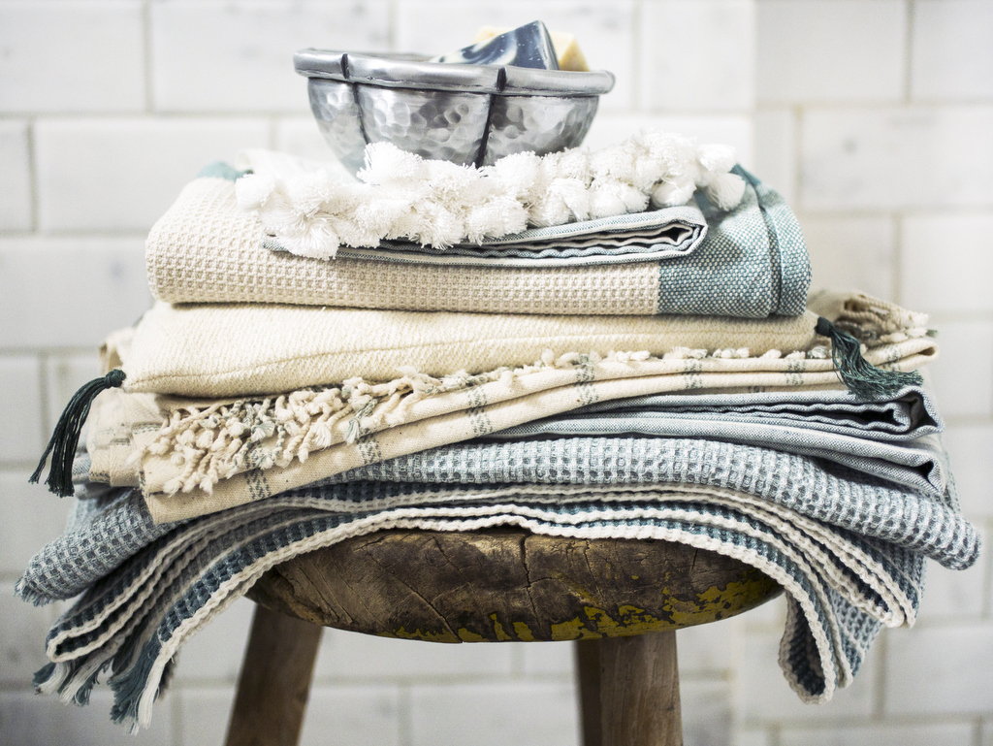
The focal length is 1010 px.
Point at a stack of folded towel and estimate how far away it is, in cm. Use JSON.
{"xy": [492, 400], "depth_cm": 52.7}
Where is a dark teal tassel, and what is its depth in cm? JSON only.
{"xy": [72, 434], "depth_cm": 54.3}
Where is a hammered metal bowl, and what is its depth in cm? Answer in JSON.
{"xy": [445, 107], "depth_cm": 55.7}
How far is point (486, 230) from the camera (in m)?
0.540
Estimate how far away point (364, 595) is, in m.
0.521
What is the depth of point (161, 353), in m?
0.527
